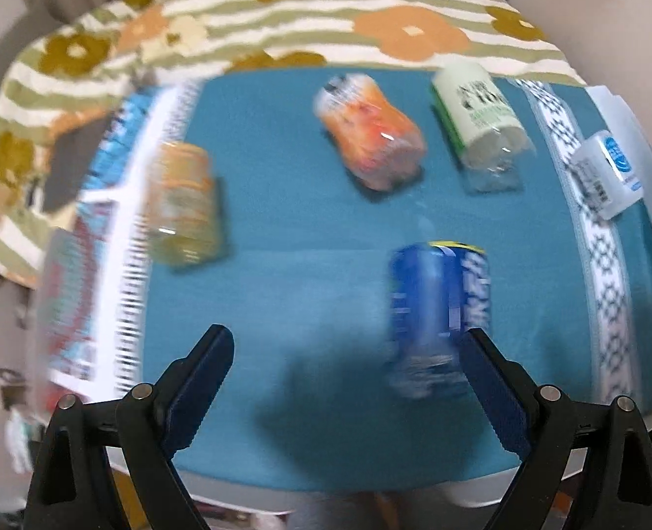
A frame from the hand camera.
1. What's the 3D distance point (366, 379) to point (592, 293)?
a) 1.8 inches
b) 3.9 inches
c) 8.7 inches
c) 8.7 inches
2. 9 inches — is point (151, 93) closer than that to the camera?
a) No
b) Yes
a) No
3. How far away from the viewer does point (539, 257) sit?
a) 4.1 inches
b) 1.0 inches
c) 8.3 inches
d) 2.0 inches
c) 8.3 inches
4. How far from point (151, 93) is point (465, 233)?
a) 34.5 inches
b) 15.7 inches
b) 15.7 inches
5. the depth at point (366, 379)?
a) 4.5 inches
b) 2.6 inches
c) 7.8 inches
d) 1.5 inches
c) 7.8 inches
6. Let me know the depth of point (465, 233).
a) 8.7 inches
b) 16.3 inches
a) 8.7 inches
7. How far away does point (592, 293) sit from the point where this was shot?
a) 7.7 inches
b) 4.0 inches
a) 7.7 inches
